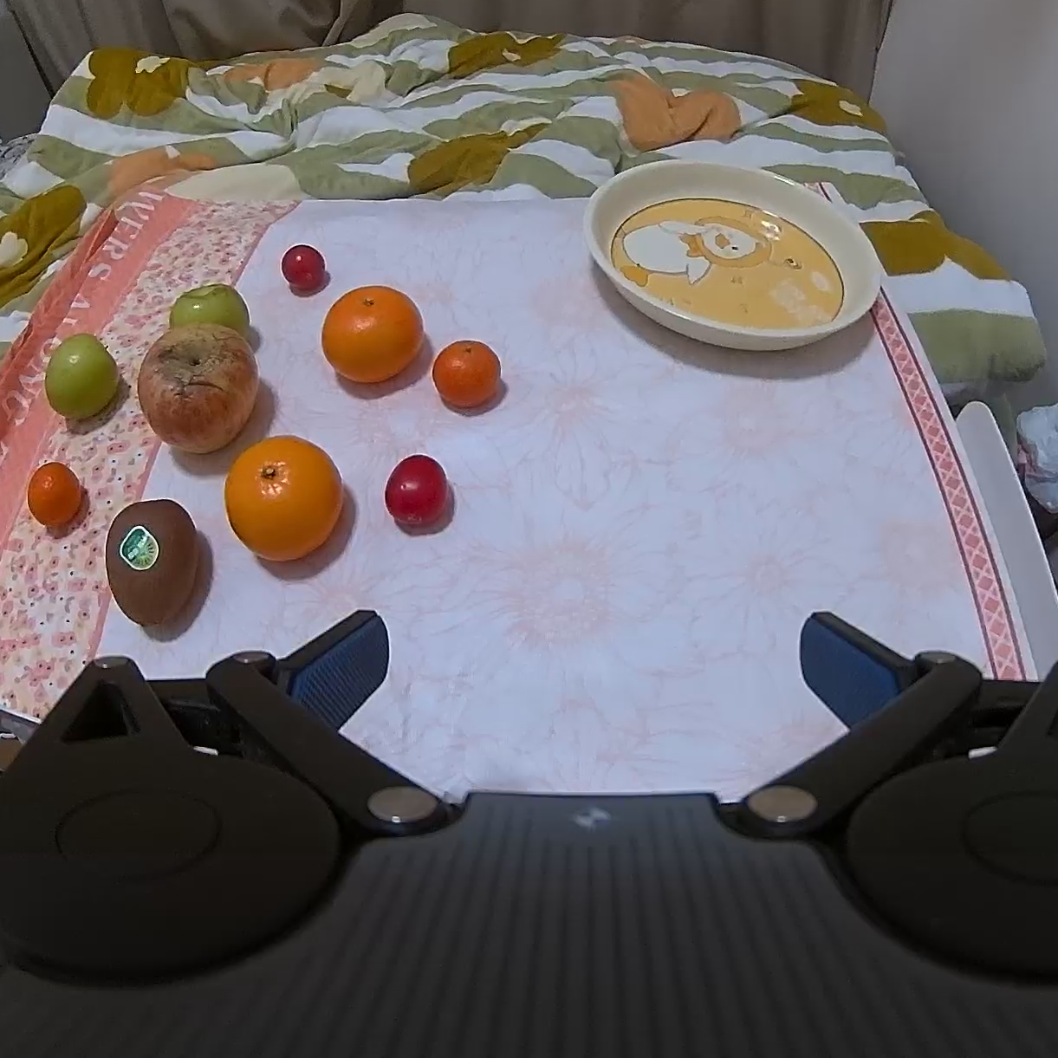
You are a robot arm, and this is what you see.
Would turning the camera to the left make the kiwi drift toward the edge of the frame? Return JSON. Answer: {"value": "no"}
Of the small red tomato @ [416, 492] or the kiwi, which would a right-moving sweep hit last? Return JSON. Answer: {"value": "the small red tomato"}
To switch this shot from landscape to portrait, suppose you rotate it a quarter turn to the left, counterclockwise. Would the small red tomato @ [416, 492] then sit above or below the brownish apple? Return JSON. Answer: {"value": "above"}
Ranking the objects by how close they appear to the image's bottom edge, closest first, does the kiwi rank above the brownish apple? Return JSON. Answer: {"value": "yes"}
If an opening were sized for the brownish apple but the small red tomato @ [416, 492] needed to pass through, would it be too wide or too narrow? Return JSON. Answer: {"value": "too wide"}
